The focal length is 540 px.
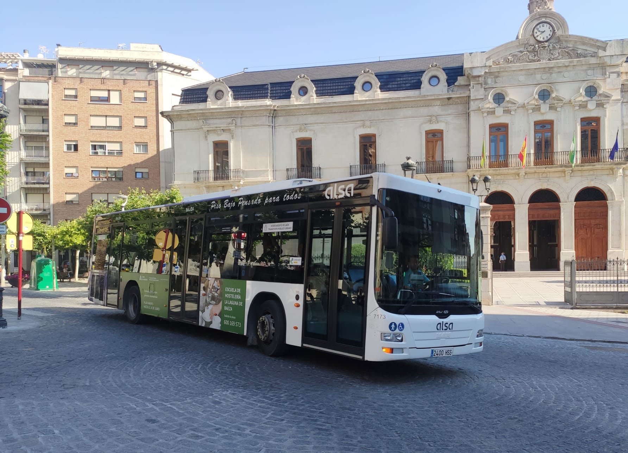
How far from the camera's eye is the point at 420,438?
4973mm

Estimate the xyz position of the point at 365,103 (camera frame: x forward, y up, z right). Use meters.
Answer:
(34.19, 7.79, 3.29)

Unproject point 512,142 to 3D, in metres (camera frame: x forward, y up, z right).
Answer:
(32.66, 5.10, 11.98)

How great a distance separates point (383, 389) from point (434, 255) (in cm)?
191

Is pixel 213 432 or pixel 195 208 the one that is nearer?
pixel 213 432

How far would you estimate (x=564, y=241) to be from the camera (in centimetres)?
3212

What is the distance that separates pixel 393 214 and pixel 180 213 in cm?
611

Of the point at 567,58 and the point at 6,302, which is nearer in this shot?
the point at 6,302

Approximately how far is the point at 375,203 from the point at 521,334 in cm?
699

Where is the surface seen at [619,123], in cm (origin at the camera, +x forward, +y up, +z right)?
(3125, 598, 1767)

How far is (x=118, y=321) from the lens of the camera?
45.8ft

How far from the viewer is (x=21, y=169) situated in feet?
160

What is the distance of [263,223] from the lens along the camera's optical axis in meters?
9.28

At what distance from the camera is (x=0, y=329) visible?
11.7 meters

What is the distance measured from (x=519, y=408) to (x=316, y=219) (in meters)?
3.76

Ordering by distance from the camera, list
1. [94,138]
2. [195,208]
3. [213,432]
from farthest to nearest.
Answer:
[94,138]
[195,208]
[213,432]

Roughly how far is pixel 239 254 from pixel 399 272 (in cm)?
364

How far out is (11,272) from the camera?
4612cm

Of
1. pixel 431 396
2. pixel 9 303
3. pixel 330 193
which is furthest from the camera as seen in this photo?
pixel 9 303

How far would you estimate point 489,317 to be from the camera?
48.5 ft

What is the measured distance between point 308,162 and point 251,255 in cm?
2677

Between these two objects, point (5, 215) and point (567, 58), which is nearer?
point (5, 215)

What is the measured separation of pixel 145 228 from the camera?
1285 centimetres
